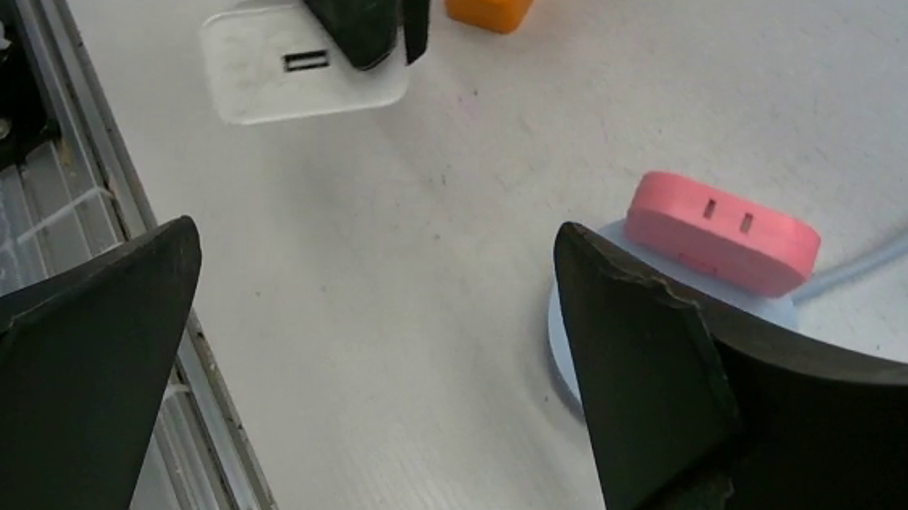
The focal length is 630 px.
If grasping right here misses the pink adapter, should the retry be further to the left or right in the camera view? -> Right.
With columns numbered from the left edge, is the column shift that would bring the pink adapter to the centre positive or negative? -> Negative.
